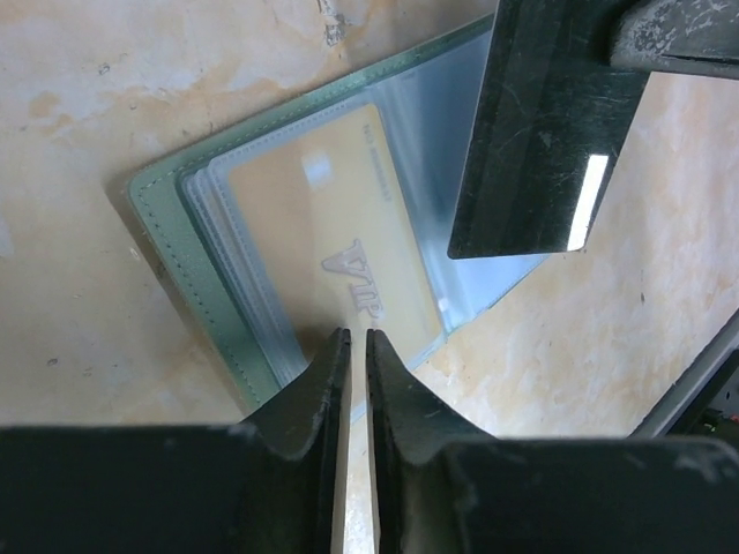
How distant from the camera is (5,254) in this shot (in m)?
0.110

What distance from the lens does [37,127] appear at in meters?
0.110

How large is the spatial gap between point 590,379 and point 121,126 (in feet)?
0.848

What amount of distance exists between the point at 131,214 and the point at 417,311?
3.80 inches

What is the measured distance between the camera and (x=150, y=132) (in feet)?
0.408

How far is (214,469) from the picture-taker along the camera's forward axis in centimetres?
3.2

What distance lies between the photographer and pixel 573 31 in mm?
135

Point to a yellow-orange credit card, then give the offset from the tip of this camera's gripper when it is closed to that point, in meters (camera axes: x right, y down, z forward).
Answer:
[327, 219], offset (-0.009, -0.036, -0.002)

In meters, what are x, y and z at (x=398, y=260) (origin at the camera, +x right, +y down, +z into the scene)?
(0.010, -0.006, 0.167)

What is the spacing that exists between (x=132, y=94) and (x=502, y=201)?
110 millimetres

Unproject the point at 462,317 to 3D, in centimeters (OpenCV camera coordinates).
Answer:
(3.6, 1.6, 19.6)

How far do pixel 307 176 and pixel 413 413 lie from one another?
8.0 cm

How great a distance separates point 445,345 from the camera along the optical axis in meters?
0.203

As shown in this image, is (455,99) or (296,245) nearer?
(296,245)

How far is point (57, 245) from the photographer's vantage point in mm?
115

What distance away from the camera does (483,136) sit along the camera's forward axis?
0.477 ft

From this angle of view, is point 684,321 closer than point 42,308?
No

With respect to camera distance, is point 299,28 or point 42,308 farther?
point 299,28
